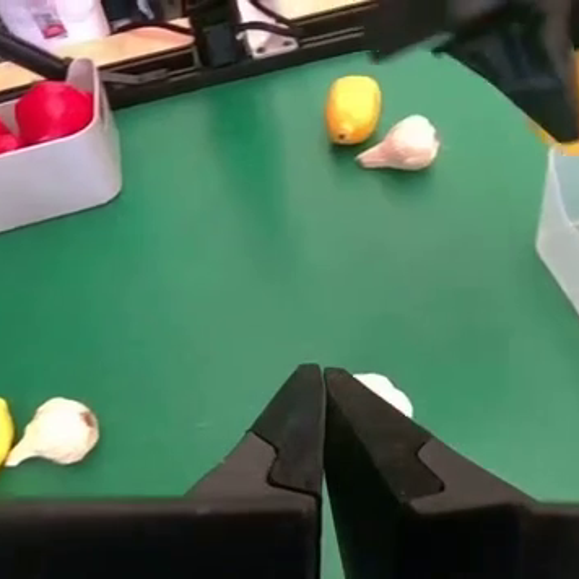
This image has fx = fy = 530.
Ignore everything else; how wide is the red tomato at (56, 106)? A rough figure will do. 4 centimeters
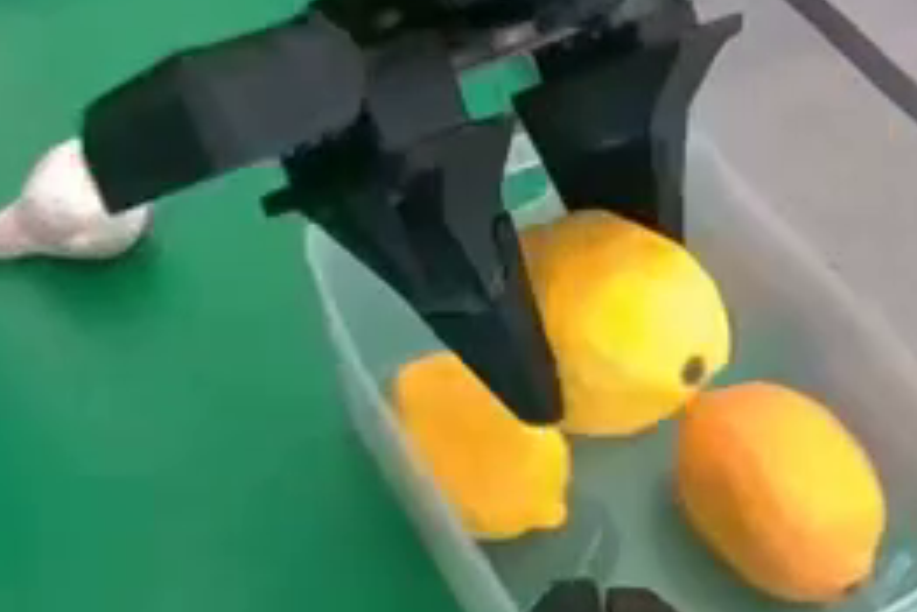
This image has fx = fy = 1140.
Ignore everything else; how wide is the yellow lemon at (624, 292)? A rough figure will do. 4 centimeters
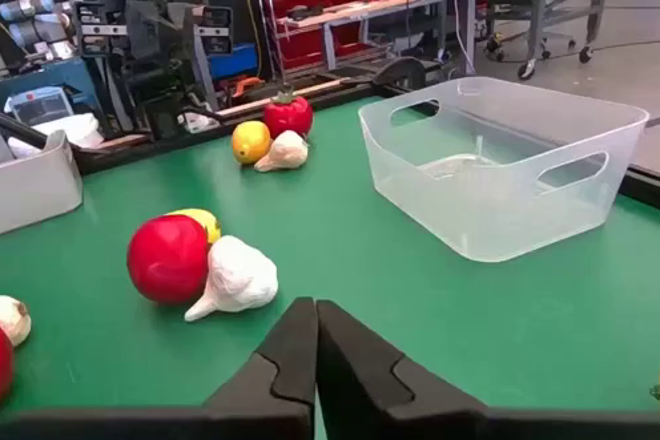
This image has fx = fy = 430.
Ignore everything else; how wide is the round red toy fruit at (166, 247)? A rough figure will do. 6 centimeters
